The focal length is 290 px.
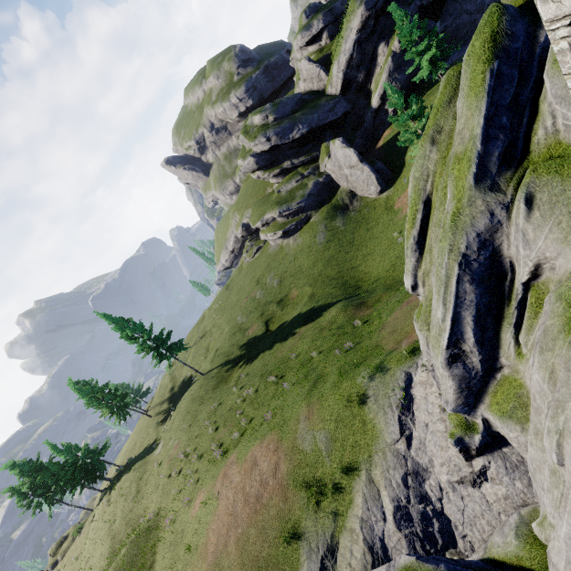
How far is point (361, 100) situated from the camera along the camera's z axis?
41.0 m

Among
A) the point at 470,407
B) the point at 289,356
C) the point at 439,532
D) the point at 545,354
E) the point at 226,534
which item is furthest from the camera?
the point at 289,356

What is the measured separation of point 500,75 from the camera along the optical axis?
273 inches

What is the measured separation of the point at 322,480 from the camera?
1480 centimetres

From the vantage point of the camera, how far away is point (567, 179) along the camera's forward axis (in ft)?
20.5

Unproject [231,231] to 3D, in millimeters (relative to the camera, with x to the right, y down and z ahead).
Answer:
(-11457, -11447, 61926)

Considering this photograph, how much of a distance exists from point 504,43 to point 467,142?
2.14m

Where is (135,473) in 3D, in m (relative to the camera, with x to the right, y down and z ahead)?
(-18.03, 22.62, 34.91)

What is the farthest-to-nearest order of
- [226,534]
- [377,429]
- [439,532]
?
1. [226,534]
2. [377,429]
3. [439,532]

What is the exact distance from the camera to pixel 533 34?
6780 mm

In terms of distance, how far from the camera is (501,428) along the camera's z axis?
8.89 m

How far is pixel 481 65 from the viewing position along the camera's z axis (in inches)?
277

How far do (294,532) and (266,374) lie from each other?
14973 mm

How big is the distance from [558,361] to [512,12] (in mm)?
7964

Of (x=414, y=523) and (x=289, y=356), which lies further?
(x=289, y=356)

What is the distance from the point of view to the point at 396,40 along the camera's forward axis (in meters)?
33.5

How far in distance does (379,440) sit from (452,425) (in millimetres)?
4311

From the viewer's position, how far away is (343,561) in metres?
12.5

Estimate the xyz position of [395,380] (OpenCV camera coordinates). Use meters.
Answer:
(5.21, 4.52, 13.95)

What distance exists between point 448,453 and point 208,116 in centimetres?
7582

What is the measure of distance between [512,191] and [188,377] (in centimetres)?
4822

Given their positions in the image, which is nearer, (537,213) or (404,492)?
(537,213)

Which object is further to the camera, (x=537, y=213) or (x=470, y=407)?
(x=470, y=407)
